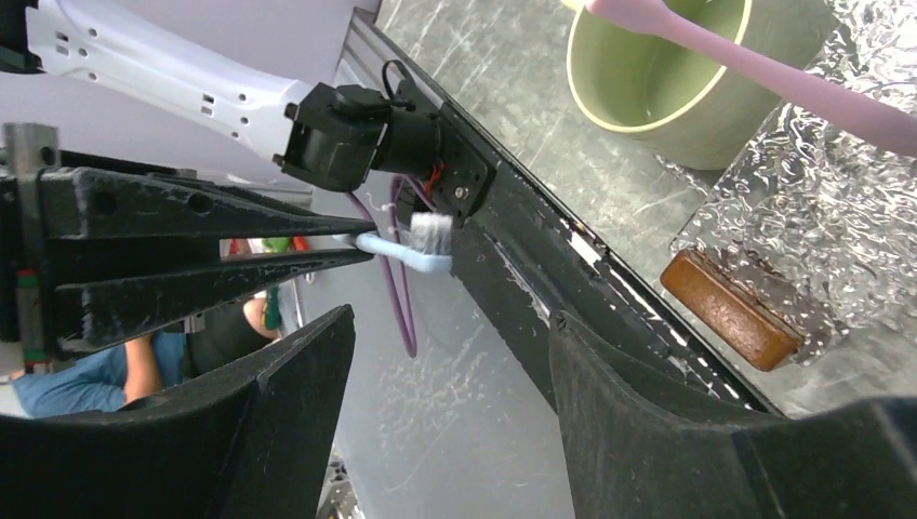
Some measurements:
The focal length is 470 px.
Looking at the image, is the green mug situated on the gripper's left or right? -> right
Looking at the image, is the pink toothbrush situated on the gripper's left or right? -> right
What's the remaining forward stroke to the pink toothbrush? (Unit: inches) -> approx. 2.3 in
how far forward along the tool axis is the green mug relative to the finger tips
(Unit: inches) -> approx. 7.4 in
